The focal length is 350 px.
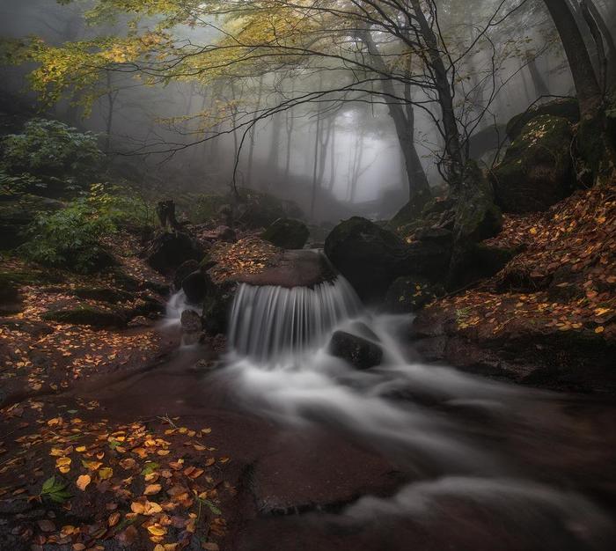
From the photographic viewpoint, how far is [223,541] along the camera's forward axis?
2426mm

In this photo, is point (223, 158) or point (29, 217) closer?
point (29, 217)

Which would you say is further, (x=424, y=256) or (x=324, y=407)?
(x=424, y=256)

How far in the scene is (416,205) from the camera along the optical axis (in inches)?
506

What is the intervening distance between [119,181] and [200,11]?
43.1 feet

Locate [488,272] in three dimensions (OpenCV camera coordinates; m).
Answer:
(3.62, -0.06, 6.91)

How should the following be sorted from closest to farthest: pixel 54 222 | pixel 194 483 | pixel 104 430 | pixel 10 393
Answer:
pixel 194 483 < pixel 104 430 < pixel 10 393 < pixel 54 222

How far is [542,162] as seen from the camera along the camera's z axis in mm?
7320

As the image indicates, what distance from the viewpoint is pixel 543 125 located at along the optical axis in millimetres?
7879

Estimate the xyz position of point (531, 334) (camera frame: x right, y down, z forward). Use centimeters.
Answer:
(308, 82, 474)

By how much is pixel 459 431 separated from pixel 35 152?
15219 millimetres

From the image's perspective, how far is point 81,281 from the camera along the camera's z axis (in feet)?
27.0

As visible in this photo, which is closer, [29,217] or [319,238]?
[29,217]

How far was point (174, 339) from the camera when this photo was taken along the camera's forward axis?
759 centimetres

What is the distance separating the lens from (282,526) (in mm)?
2660

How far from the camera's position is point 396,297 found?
8.23 m

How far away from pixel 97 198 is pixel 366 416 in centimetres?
868

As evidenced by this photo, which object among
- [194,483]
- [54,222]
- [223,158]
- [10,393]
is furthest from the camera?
[223,158]

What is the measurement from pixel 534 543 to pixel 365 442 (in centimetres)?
191

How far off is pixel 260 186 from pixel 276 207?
13315 mm

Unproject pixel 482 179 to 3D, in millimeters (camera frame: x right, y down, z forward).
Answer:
(3998, -2206, 7902)

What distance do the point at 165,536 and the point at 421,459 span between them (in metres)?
2.72

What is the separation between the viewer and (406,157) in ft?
45.7
